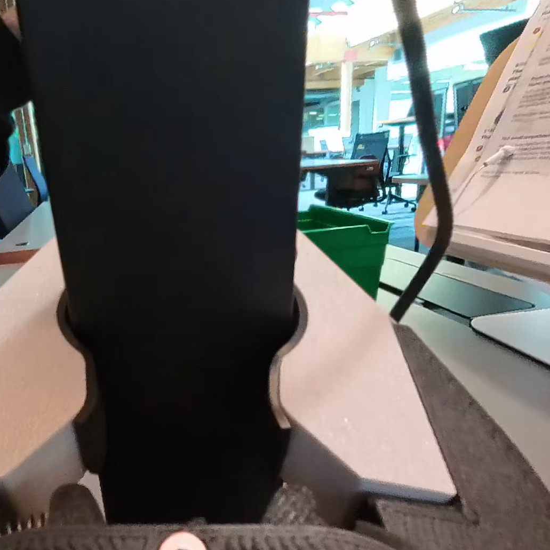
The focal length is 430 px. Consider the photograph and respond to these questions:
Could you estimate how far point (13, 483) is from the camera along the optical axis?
0.184ft

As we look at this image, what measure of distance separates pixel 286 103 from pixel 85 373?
5.9cm

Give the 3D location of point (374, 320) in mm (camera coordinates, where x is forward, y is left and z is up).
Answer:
(97, -19, -9)

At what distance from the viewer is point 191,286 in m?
0.083

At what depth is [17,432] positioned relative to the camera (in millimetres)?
61

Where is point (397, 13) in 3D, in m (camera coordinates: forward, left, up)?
(0.096, -0.024, 0.055)

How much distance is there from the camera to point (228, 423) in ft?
0.317

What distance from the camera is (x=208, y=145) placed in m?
0.074

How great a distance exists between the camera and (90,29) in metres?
0.062

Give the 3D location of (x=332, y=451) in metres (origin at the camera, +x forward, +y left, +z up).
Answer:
(0.070, -0.008, -0.027)

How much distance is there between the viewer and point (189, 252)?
81 millimetres

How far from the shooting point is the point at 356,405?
7.8cm

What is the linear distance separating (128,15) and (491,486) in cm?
8.8

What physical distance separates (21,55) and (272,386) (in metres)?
0.431

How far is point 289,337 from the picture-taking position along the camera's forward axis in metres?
0.094
